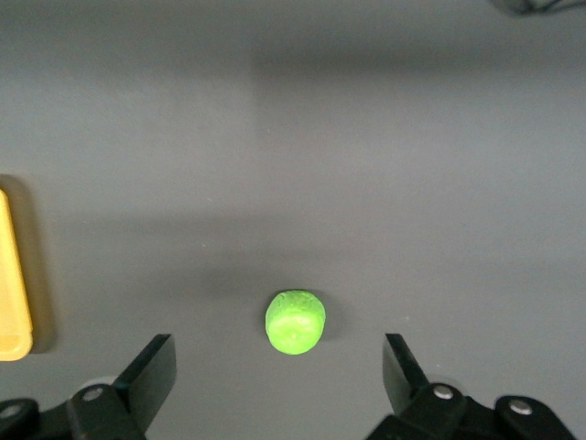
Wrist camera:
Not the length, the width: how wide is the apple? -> 7.4 cm
